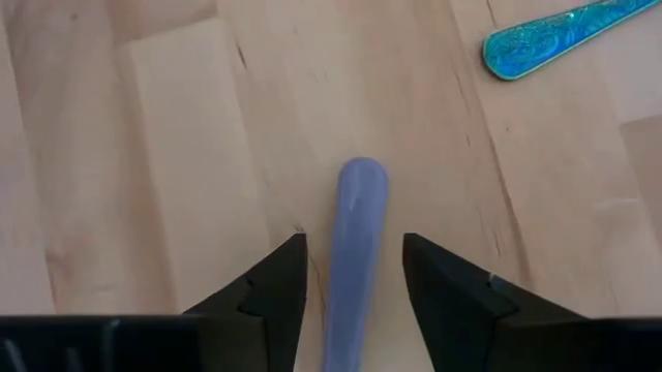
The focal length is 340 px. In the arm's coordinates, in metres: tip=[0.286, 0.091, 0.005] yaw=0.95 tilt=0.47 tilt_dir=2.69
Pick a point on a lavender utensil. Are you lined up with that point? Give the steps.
Lavender utensil: at (360, 223)
Going straight down, the gripper lands at: (360, 241)
Offset right in the image ≈ 0.000 m
Offset up in the image ≈ 0.006 m
Image right, in the arm's axes = (cos(yaw), sin(yaw)) = (cos(0.95), sin(0.95)) = (0.582, 0.813)
Image up, in the arm's axes = (-sin(yaw), cos(yaw)) = (-0.813, 0.582)
Move = offset right × image right + offset up × image up = 0.000 × (0.582, 0.813) + 0.006 × (-0.813, 0.582) = (-0.005, 0.003) m
Target = tip + move = (0.286, 0.091) + (-0.005, 0.003) = (0.281, 0.094) m
Length of the move = √((-0.005)² + 0.003²) = 0.006 m
Lined up (within 0.02 m)? 0.006 < 0.02, so yes
